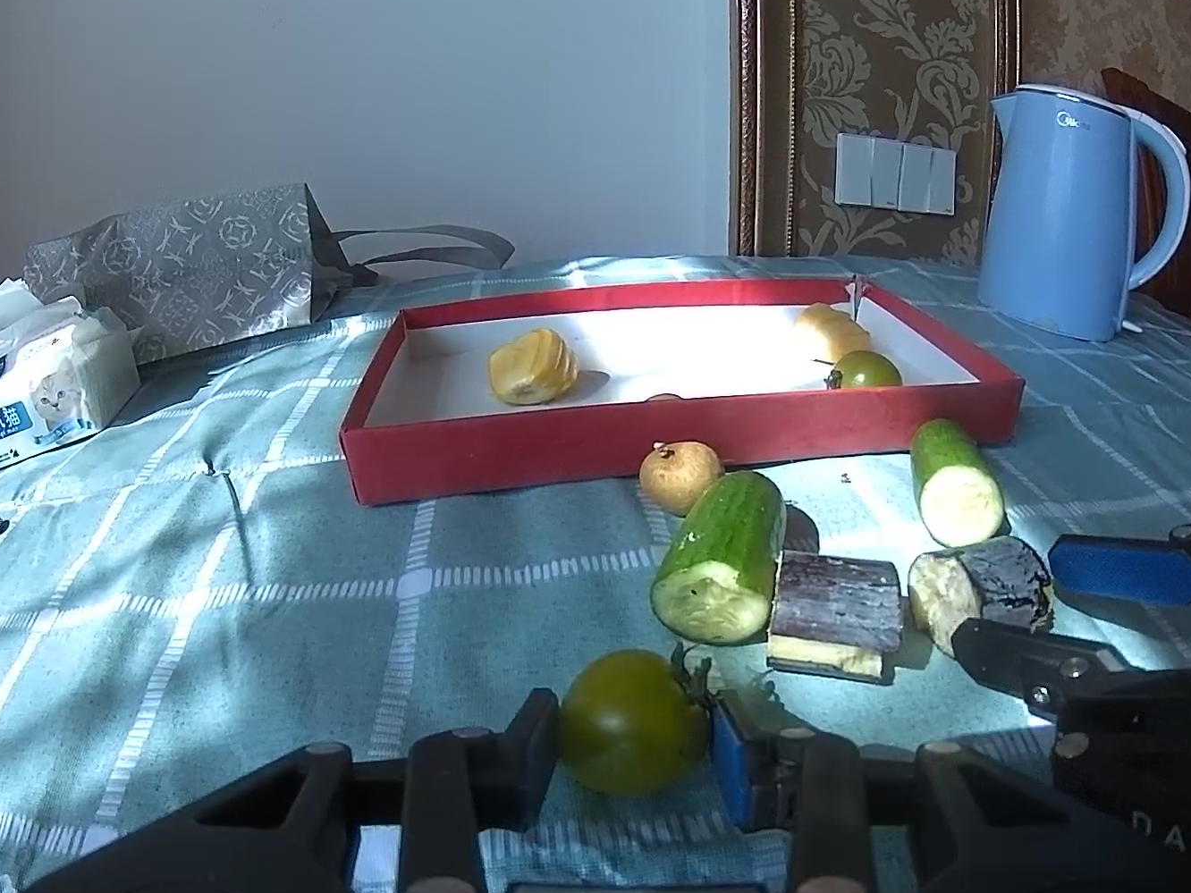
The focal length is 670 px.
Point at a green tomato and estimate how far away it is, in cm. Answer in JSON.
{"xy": [630, 726], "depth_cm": 13.3}
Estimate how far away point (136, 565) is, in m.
0.22
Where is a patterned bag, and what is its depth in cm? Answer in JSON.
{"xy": [198, 274], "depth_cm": 41.6}
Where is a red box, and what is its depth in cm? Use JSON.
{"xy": [422, 432], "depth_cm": 23.9}
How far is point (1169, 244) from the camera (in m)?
0.42
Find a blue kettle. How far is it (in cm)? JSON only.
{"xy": [1058, 258], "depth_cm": 46.2}
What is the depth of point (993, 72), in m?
0.60
